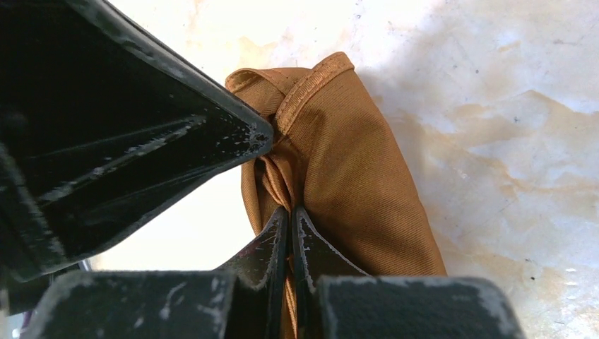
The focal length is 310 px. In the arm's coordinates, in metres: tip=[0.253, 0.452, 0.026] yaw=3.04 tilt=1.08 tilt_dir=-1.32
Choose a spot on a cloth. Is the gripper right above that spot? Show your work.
Cloth: at (333, 169)
Where the gripper would land: (291, 213)
Error right in the picture ≈ 0.030 m
Error up in the picture ≈ 0.019 m
Picture right, in the arm's axes = (cos(yaw), sin(yaw)) = (cos(3.04), sin(3.04)) = (-0.995, 0.101)
Picture up, in the arm's axes = (-sin(yaw), cos(yaw)) = (-0.101, -0.995)
Move = error right × picture right + error up × picture up = 0.030 × (-0.995, 0.101) + 0.019 × (-0.101, -0.995) = (-0.032, -0.016) m
Target = tip + move = (0.253, 0.452) + (-0.032, -0.016) = (0.221, 0.436) m
Length of the move = √((-0.032)² + (-0.016)²) = 0.036 m
Lined up (within 0.02 m)? 0.036 ≥ 0.02, so no
